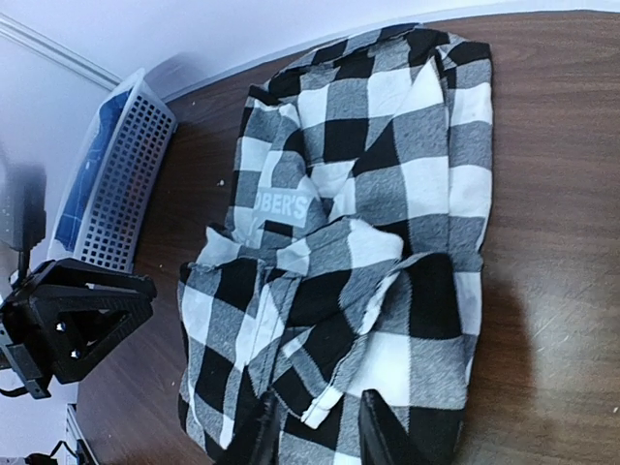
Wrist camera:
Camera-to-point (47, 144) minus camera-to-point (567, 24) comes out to 319 millimeters.
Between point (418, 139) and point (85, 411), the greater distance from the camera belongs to point (85, 411).
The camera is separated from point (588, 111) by 160 millimeters.
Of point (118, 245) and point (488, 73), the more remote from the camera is point (118, 245).
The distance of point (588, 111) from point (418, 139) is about 129 millimeters.
